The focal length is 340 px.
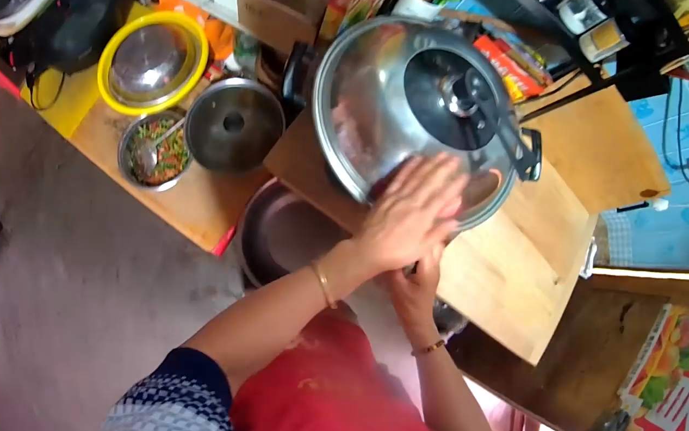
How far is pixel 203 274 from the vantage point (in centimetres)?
127.1

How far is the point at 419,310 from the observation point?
0.411 m

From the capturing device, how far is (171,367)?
251mm

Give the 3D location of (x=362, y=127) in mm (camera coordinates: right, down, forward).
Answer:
(26, -122, 456)

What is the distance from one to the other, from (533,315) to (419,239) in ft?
2.103

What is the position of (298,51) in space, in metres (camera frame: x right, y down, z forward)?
(-0.064, -0.243, 0.451)

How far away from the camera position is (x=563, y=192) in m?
0.848

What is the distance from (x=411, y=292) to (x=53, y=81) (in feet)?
3.664

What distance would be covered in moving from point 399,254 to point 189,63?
0.715m

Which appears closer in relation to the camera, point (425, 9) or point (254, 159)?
point (425, 9)

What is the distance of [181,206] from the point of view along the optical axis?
30.36 inches

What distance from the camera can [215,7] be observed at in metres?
0.583

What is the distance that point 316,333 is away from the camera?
60.4 cm

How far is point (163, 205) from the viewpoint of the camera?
76.4 centimetres

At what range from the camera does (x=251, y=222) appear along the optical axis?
3.004 ft

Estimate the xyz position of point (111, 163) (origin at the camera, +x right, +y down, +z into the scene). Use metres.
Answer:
(-0.640, -0.148, 0.755)

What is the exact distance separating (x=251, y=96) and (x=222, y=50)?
0.206 meters

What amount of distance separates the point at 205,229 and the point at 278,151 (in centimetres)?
31.0

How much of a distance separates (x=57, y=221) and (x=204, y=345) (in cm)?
165.4
